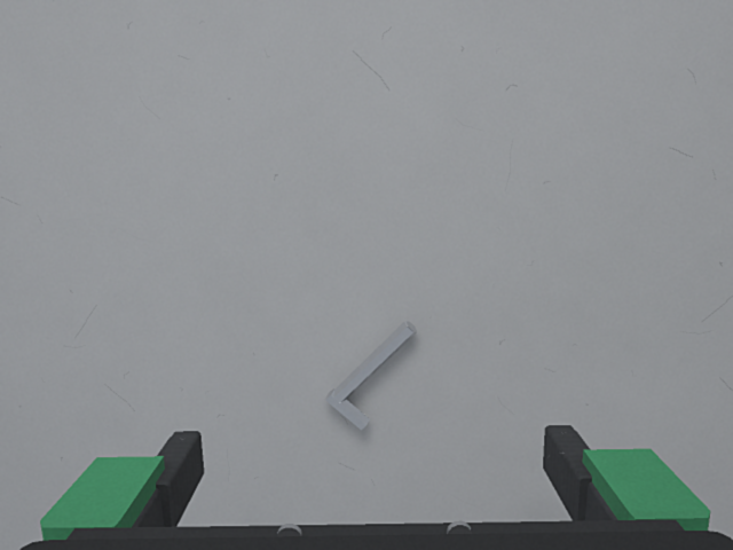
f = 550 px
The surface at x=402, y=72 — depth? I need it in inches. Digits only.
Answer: 6.8
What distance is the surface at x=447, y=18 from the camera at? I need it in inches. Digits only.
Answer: 6.6
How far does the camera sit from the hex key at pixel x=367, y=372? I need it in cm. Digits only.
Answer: 20.4
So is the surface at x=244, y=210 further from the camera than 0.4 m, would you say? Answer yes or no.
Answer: no
